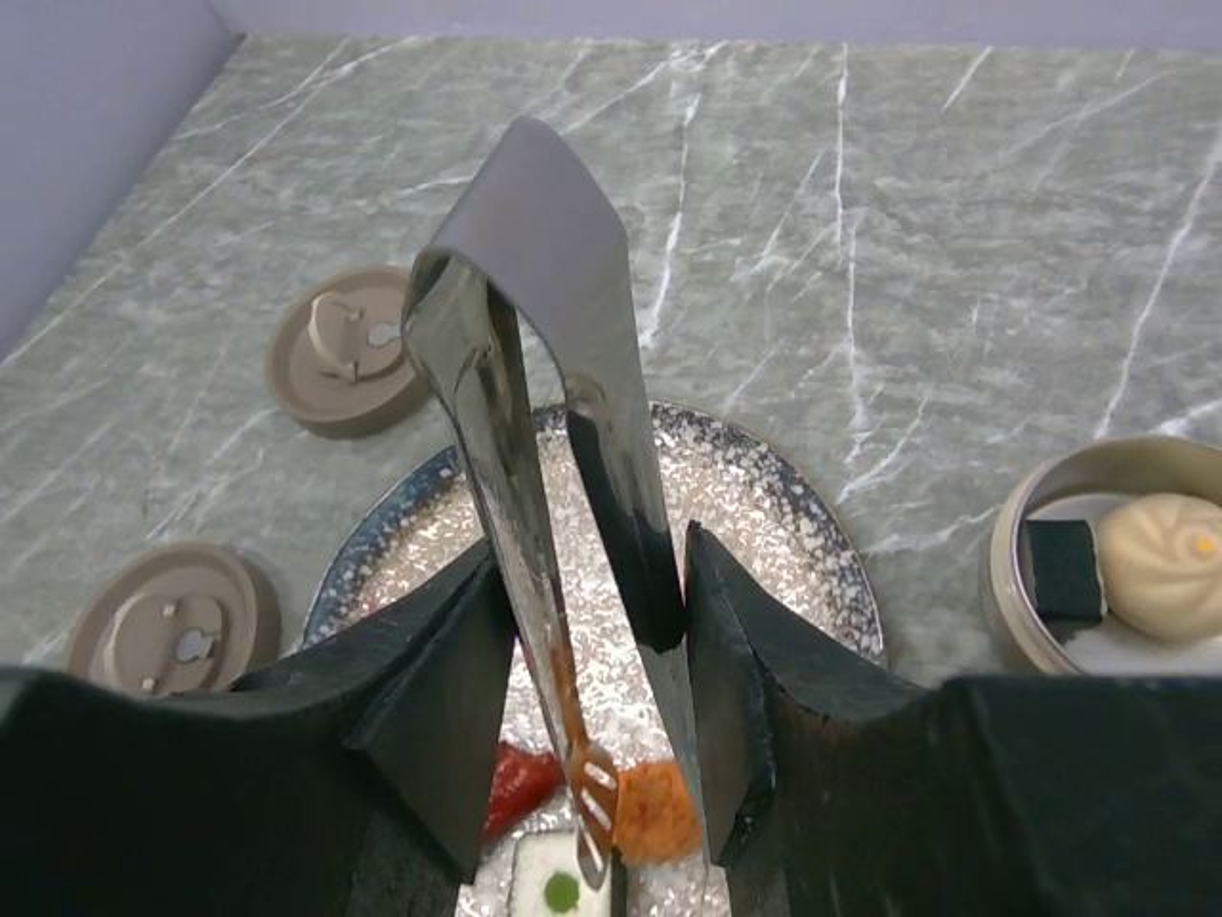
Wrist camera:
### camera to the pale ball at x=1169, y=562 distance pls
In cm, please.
Approximately 28.4 centimeters.

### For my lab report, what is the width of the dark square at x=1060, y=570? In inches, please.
Approximately 0.9 inches.

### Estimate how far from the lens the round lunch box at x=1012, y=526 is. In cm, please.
The depth is 29.0 centimeters.

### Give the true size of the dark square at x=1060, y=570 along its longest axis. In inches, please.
1.6 inches, roughly.

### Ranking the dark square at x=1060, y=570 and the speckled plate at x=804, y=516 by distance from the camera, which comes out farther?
It would be the speckled plate.

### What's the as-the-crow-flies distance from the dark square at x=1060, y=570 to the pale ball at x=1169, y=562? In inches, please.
~1.7 inches

